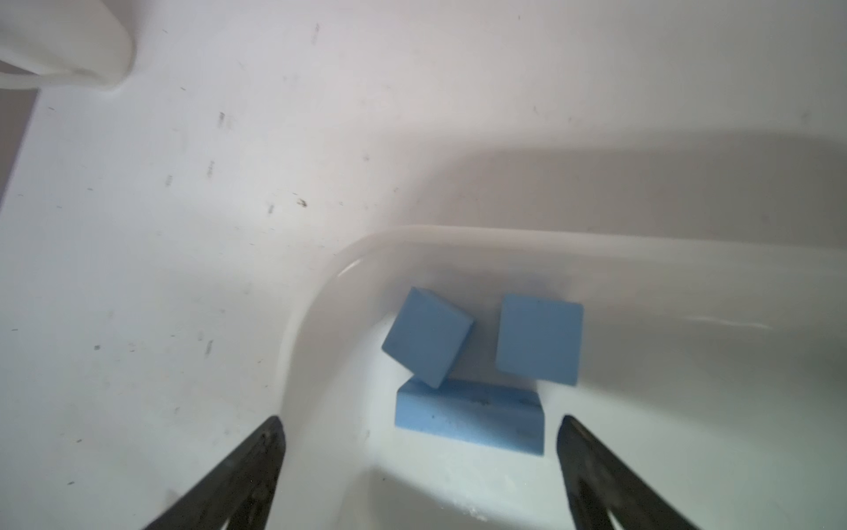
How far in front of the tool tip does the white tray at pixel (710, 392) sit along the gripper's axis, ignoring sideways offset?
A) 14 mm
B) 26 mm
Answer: B
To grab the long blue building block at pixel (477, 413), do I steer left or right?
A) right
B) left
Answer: A
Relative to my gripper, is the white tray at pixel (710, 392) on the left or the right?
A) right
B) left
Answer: A
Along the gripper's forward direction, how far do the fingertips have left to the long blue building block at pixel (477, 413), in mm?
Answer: 19 mm
